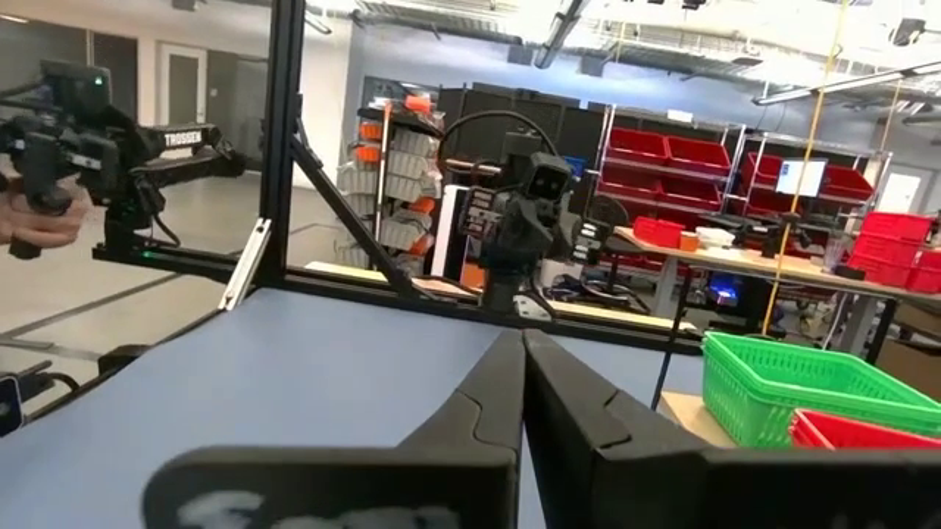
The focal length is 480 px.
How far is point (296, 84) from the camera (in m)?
0.668
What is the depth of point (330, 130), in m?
4.302
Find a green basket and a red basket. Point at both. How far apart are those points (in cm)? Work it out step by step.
Green basket: pixel (750, 404), depth ≈ 37.5 cm
Red basket: pixel (700, 156), depth ≈ 364.3 cm
Gap across the image ≈ 177.3 cm
Depth gap = 364.3 - 37.5 = 326.8 cm
Total distance = √(gap across the image² + depth gap²) = √(177.3² + 326.8²) = 371.8 cm
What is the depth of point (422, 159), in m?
2.403
